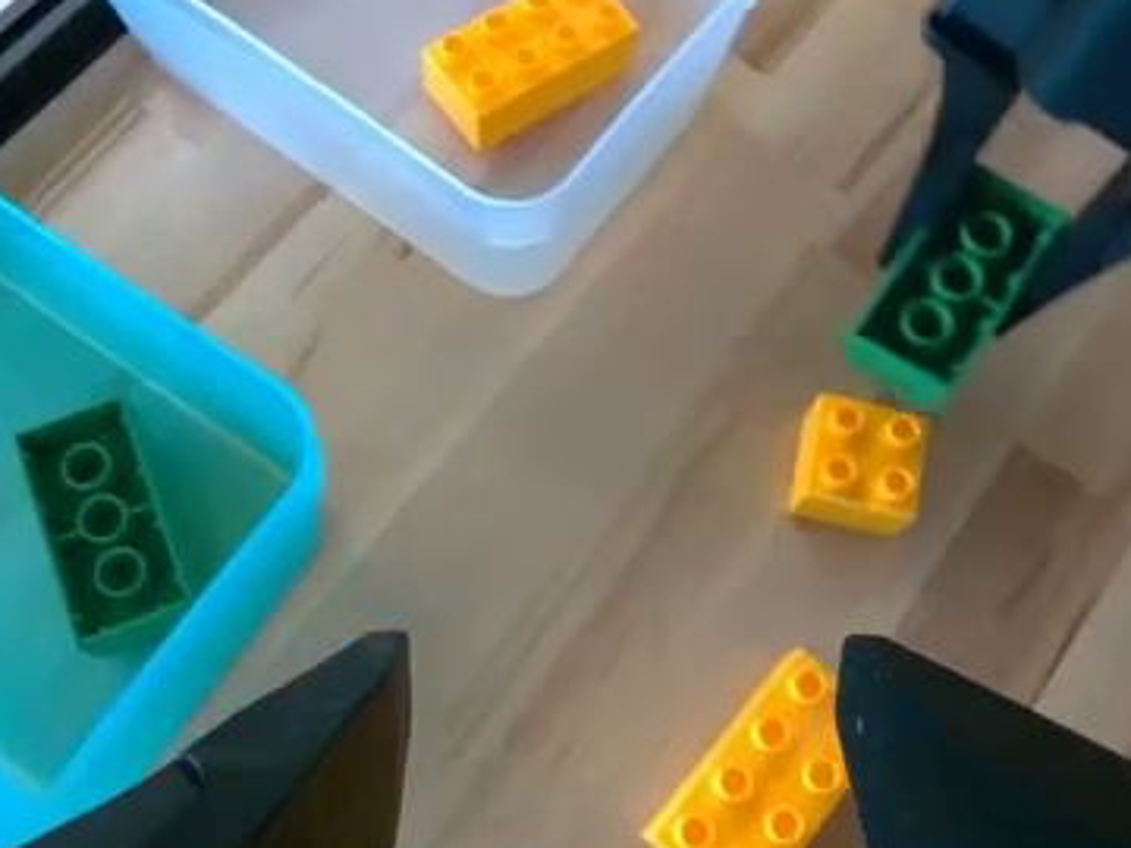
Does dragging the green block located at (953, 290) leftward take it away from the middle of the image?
no
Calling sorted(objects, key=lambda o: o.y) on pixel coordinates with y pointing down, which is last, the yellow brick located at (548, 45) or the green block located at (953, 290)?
the green block
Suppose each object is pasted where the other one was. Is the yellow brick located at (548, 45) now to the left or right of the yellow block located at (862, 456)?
right
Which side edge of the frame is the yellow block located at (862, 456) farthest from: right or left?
left
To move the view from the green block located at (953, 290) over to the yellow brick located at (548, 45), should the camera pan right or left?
left
